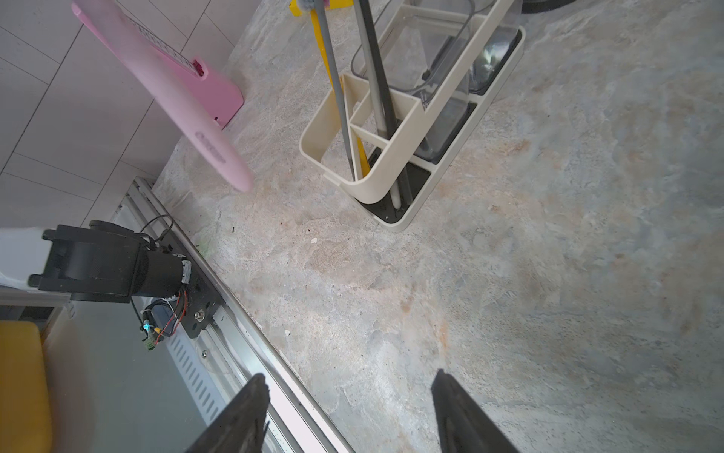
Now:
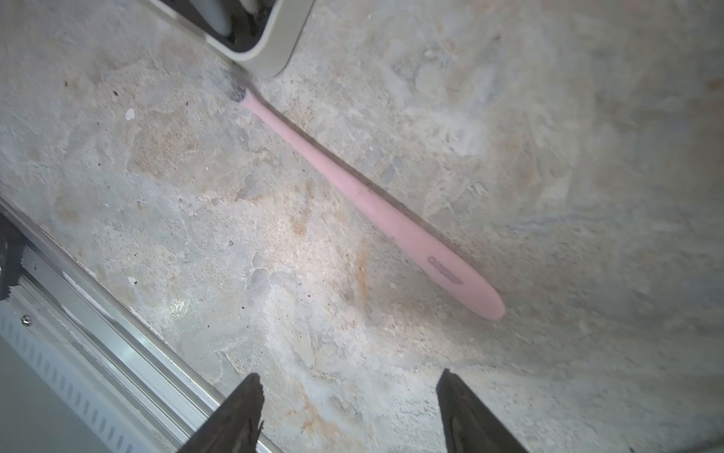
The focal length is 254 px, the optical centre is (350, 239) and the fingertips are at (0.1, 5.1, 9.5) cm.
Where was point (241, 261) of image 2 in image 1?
[366, 324]
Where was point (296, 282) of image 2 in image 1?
[400, 340]
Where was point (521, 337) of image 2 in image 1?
[549, 386]
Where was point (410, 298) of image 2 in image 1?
[475, 355]
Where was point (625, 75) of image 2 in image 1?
[575, 248]
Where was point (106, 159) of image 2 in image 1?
[292, 261]
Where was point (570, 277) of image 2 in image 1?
[571, 347]
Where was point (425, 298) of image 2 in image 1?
[485, 355]
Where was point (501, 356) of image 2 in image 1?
[538, 399]
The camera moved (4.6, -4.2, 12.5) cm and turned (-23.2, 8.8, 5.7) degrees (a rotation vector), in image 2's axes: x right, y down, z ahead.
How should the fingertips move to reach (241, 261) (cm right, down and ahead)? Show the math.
Same point in image 1: (366, 324)
Lens distortion: small
Without the rotation = (366, 324) rotated by (23.2, -8.8, -5.7) degrees = (330, 218)
Parallax in x = 330 - 241 = 89 px
Pixels from centre = 330 - 350 = -20 px
Depth = (focal length * move right - pixels from centre * move ahead) / parallax = (254 * 4.6 - (-20) * 12.5) / 89 = (1168.4 - (-250)) / 89 = 1418.4 / 89 = 15.9 cm
Right of the camera ~ -6.9 cm
Down from the camera ~ 1.2 cm
Offset = (right, down, depth) - fingertips = (-6.9, 1.2, 15.9) - (0.1, 5.1, 9.5) = (-7.0, -3.9, 6.4) cm
Would the fingertips close on that exact spot? no
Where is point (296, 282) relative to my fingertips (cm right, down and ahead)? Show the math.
Same point in image 1: (400, 340)
Lens distortion: small
Without the rotation = (400, 340) rotated by (23.2, -8.8, -5.7) degrees = (362, 228)
Parallax in x = 362 - 296 = 66 px
Pixels from centre = 362 - 350 = 12 px
Depth = (focal length * move right - pixels from centre * move ahead) / parallax = (254 * 4.6 - 12 * 12.5) / 66 = (1168.4 - 150) / 66 = 1018.4 / 66 = 15.4 cm
Right of the camera ~ -3.3 cm
Down from the camera ~ 2.4 cm
Offset = (right, down, depth) - fingertips = (-3.3, 2.4, 15.4) - (0.1, 5.1, 9.5) = (-3.4, -2.7, 5.9) cm
Would the fingertips close on that exact spot? no
